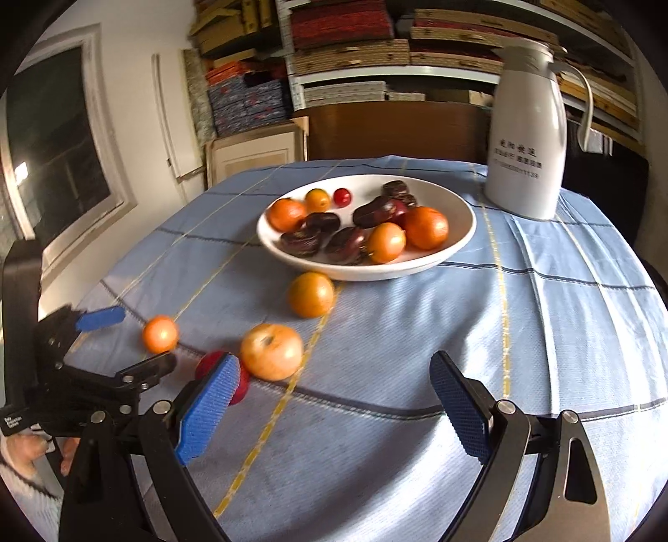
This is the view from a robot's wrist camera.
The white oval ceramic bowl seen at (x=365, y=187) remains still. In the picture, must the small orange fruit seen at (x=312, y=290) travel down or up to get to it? up
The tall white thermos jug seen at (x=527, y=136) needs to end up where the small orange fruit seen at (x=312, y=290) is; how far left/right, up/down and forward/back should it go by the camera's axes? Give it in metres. left by 0.292 meters; down by 0.216 meters; back by 0.046 meters
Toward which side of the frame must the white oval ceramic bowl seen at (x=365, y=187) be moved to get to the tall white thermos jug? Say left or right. right
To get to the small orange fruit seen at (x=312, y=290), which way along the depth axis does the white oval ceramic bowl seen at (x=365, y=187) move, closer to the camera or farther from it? closer
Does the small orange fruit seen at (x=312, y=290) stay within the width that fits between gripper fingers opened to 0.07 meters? yes
